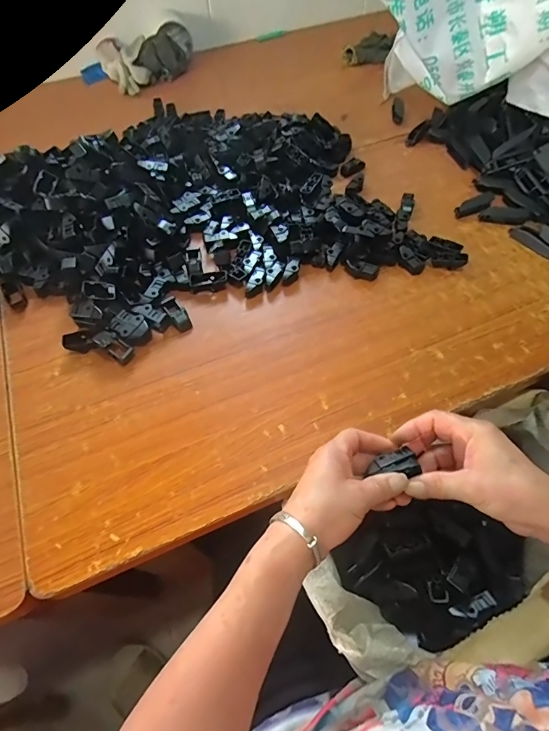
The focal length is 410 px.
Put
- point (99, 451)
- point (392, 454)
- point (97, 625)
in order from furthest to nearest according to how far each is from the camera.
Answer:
point (97, 625) → point (99, 451) → point (392, 454)

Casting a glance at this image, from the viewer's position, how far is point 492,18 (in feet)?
1.83

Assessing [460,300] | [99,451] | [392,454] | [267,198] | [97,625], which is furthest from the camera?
[97,625]

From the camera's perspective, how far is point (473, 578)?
0.44 meters

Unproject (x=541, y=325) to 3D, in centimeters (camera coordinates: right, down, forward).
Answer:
(33.8, -5.0, 51.3)

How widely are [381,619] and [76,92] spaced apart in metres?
1.08

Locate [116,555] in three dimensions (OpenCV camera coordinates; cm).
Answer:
(-15.0, 18.2, 38.6)

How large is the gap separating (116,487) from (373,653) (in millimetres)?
298

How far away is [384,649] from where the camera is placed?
38.3 centimetres

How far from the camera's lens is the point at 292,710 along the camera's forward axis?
38.1cm

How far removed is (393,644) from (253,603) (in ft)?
0.60

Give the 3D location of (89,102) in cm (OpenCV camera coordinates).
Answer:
(-37.6, -53.5, 82.5)

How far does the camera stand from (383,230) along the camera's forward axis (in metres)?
0.57

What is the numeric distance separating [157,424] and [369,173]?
0.54 metres

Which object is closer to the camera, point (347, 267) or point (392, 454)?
point (392, 454)

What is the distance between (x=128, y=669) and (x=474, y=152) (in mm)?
1115

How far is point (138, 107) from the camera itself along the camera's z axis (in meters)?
0.79

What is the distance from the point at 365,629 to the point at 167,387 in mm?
329

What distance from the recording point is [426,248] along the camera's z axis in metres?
0.58

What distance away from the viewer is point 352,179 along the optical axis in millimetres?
657

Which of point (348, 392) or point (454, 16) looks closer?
point (348, 392)

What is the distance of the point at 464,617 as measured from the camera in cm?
42.7

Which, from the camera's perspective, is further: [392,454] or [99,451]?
[99,451]
